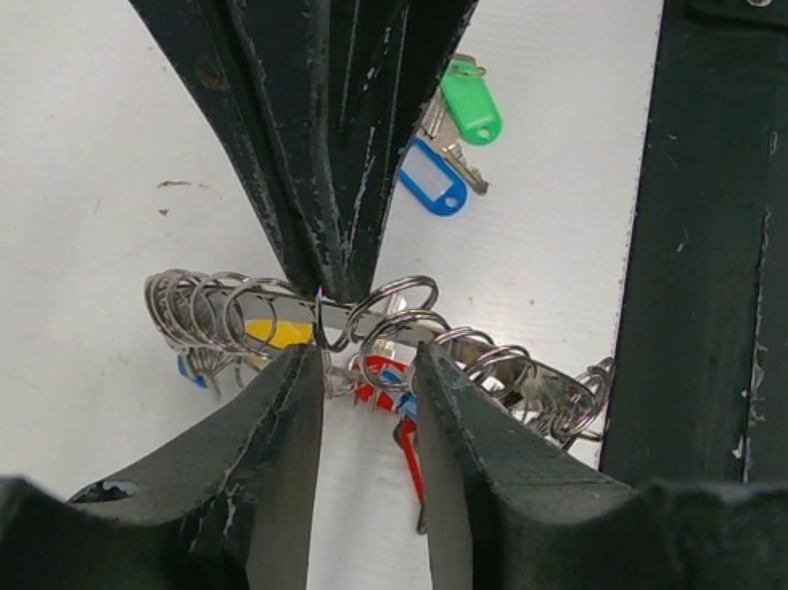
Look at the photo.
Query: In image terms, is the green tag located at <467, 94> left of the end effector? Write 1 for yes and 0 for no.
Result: 0
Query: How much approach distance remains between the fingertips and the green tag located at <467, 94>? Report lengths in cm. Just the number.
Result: 22.8
